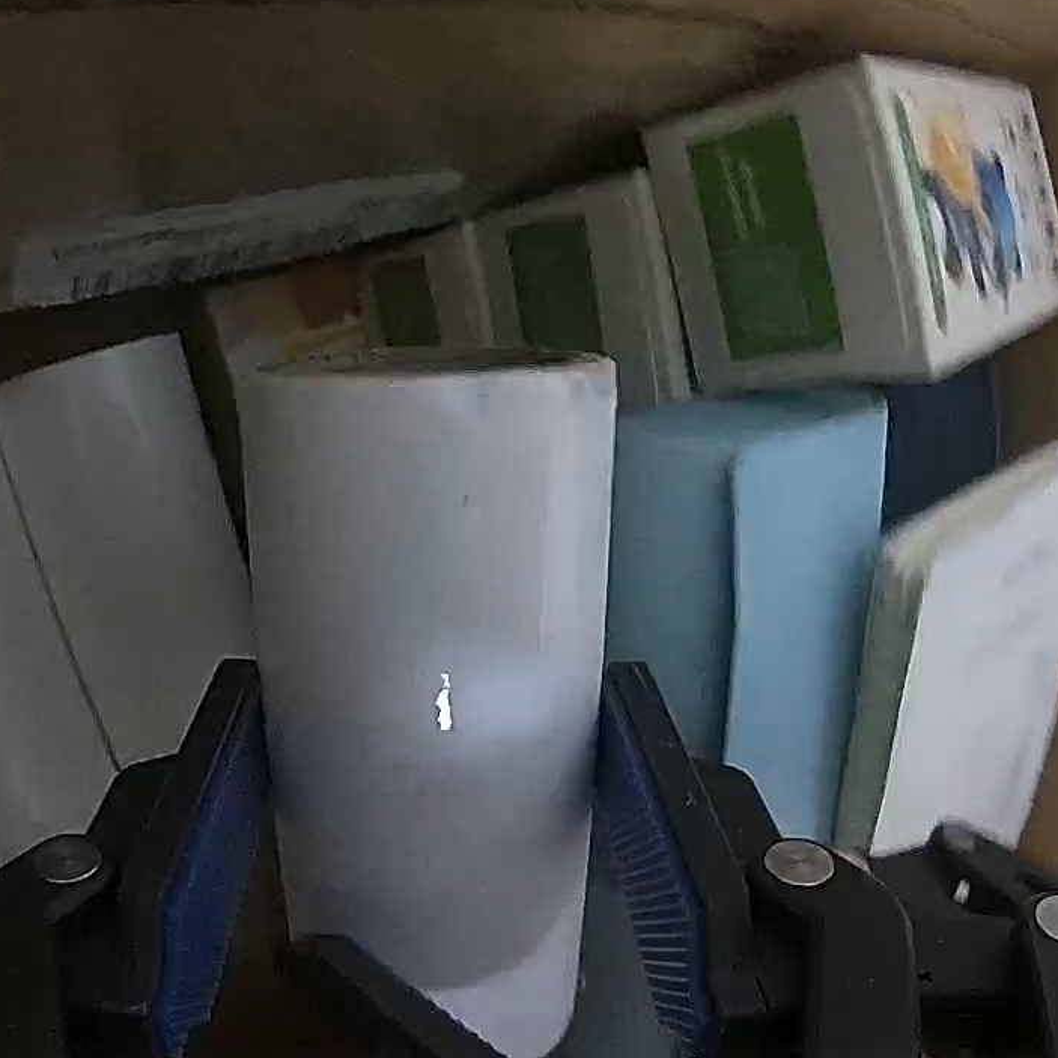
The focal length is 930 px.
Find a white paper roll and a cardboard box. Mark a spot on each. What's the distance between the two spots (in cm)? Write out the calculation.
White paper roll: pixel (428, 503), depth ≈ 9.9 cm
Cardboard box: pixel (861, 218), depth ≈ 12.5 cm
Gap in the image plane ≈ 7.5 cm
Depth gap = 12.5 − 9.9 = 2.6 cm
Distance = √(gap in the image plane² + depth gap²) = √(7.5² + 2.6²) = 7.9 cm
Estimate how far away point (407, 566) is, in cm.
10.1
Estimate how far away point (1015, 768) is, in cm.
17.6
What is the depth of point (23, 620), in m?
0.17
